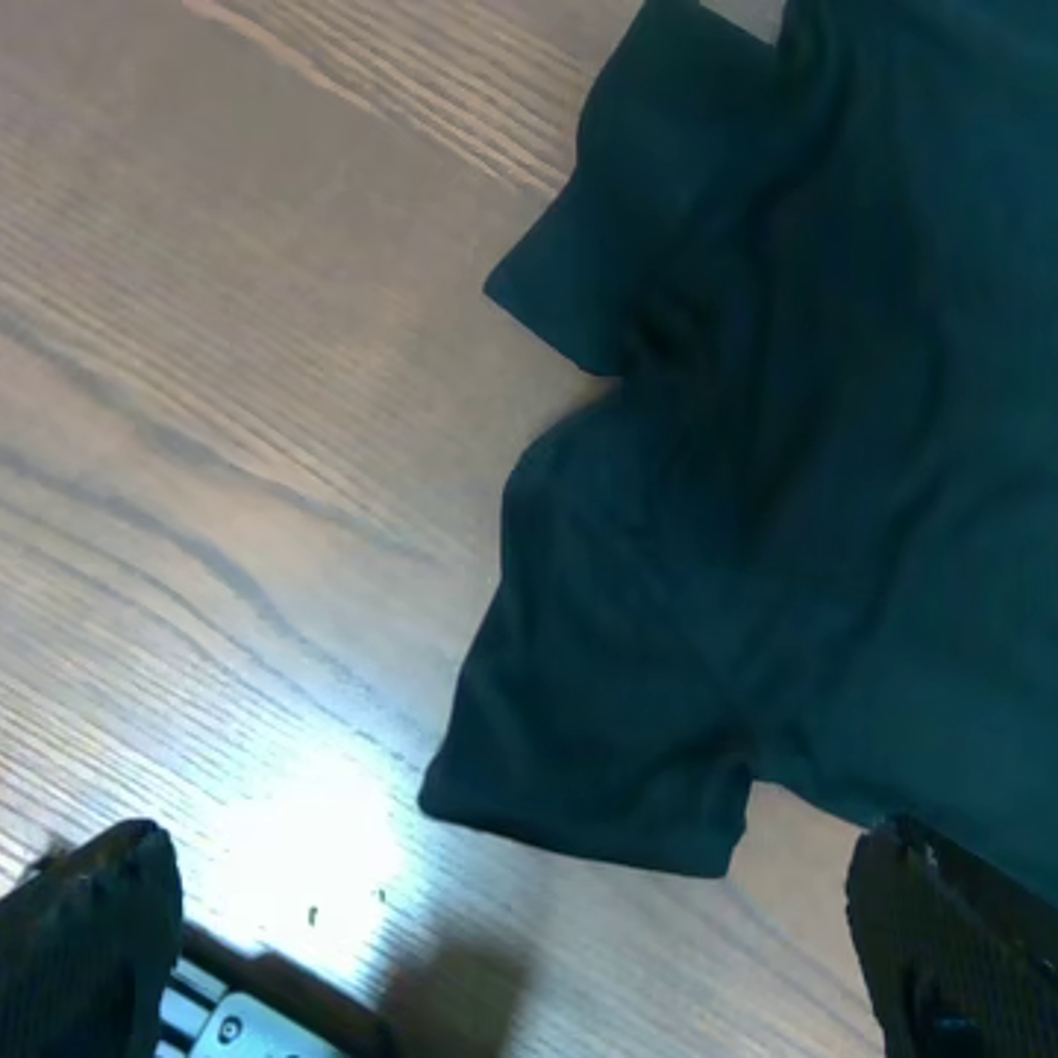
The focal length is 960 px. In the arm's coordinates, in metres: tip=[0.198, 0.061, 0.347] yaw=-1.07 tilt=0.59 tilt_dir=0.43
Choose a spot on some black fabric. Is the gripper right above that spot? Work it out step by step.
Black fabric: pixel (977, 542)
Where the gripper would land: (475, 703)
Offset right in the picture ~ 0.244 m
Offset up in the picture ~ 0.080 m
Picture right, in the arm's axes = (cos(yaw), sin(yaw)) = (cos(-1.07), sin(-1.07)) = (0.480, -0.877)
Picture up, in the arm's axes = (-sin(yaw), cos(yaw)) = (0.877, 0.480)
Move = offset right * picture right + offset up * picture up = 0.244 * (0.480, -0.877) + 0.080 * (0.877, 0.480) = (0.187, -0.176) m
Target = tip + move = (0.198, 0.061) + (0.187, -0.176) = (0.385, -0.115) m
Length of the move = sqrt(0.187**2 + (-0.176)**2) = 0.257 m
Lined up (within 0.02 m)? 0.257 >= 0.02, so no
